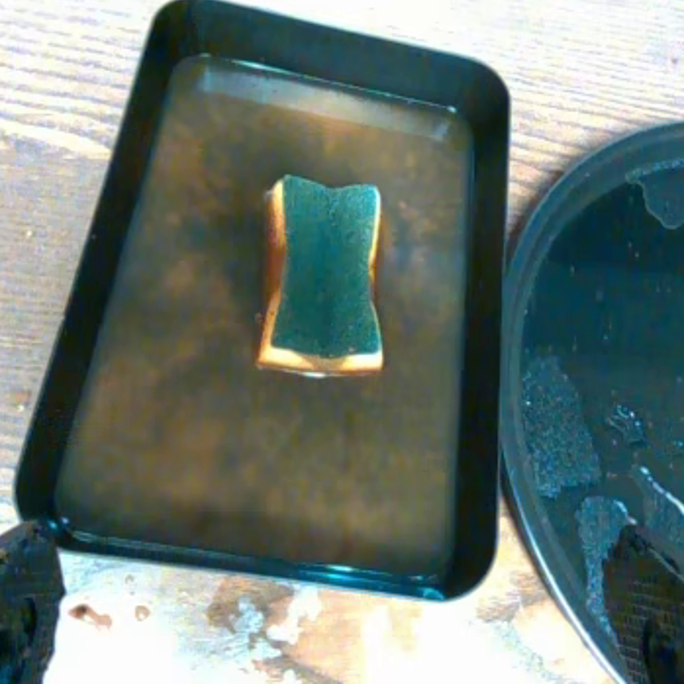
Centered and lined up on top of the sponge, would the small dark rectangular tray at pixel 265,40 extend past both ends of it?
yes

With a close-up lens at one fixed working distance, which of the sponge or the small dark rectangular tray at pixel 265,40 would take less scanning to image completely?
the sponge

